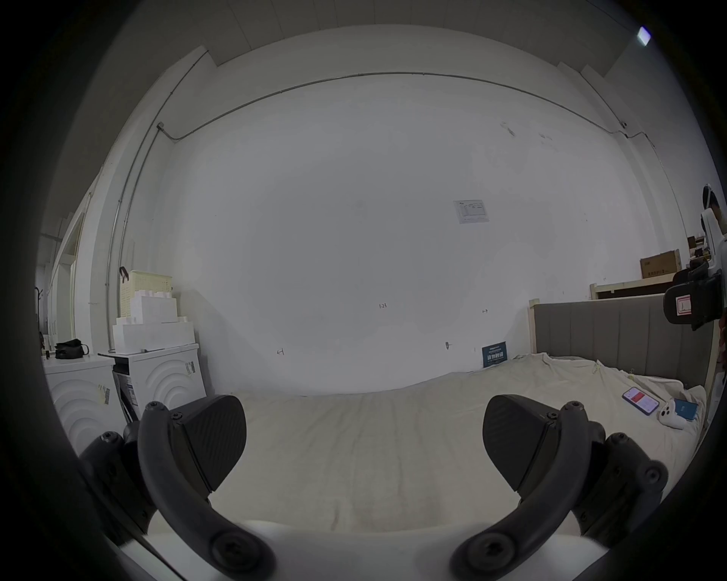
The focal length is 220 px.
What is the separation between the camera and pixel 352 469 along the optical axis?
45.1 centimetres

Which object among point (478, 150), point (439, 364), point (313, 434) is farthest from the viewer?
point (478, 150)

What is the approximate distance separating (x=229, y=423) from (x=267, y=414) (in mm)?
1006

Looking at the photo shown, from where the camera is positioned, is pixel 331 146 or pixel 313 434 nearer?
pixel 313 434

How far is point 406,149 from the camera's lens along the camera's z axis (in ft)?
4.162

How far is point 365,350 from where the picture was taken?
1.164 m

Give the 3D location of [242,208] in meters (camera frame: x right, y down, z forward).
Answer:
(-0.868, -0.585, 1.298)

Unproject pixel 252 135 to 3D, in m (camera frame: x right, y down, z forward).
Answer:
(-0.962, -1.347, 1.366)

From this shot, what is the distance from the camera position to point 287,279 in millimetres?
1230

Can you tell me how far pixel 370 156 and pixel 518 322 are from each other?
1.461 metres

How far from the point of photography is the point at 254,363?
1.193m

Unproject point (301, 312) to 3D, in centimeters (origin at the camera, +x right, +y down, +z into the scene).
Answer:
(-36.5, 12.3, 120.7)

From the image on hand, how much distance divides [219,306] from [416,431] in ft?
4.510

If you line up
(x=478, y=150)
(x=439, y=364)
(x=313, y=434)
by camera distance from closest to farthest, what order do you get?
(x=313, y=434), (x=439, y=364), (x=478, y=150)

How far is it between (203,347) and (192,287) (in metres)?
0.457

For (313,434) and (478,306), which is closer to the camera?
(313,434)

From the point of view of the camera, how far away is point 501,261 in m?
1.167

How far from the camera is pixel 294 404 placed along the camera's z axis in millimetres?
960

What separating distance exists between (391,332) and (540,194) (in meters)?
1.576

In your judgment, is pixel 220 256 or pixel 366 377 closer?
pixel 366 377

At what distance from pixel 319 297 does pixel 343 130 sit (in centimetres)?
124.8

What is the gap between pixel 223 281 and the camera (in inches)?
49.54

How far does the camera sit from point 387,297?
1.187 metres
